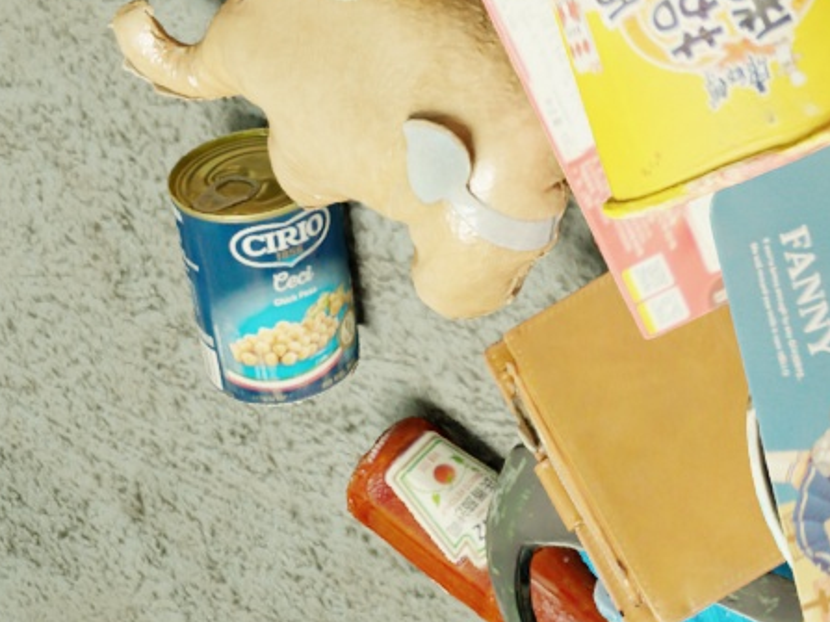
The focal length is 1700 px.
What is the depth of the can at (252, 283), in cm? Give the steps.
Edge pixels: (242, 131), (300, 400)
Actual size ≈ 12.9 cm
Apparent size = √((300 - 242)² + (400 - 131)²) = 275 px
Depth = focal length × actual size / apparent size = 1700 × 12.9 / 275 = 79.7 cm
